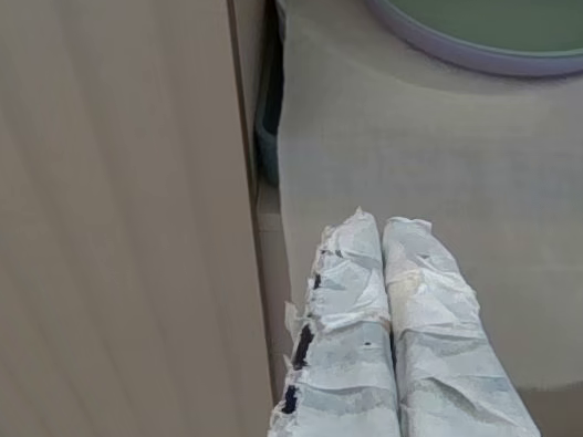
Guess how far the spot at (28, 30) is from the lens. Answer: around 32.4 cm
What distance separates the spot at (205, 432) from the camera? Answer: around 59.0 cm
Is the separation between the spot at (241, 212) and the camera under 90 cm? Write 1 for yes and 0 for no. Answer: 1
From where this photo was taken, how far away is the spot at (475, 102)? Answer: around 39.8 cm
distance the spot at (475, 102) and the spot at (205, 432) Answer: around 35.5 cm
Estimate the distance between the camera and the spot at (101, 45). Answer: around 32.7 cm
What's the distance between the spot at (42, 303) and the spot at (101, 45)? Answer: around 20.9 cm
